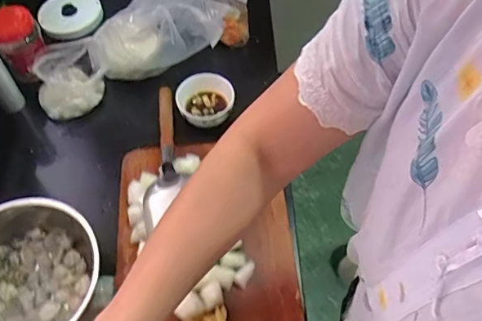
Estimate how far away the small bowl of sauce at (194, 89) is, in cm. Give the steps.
Opposite edges: (174, 99), (235, 99)
Real size ≈ 11.0 cm
Size in the image = 235 - 174 = 61 px
Focal length ≈ 470 px
Distance = focal length × real size / size in the image = 470 × 11.0 / 61 = 84.8 cm
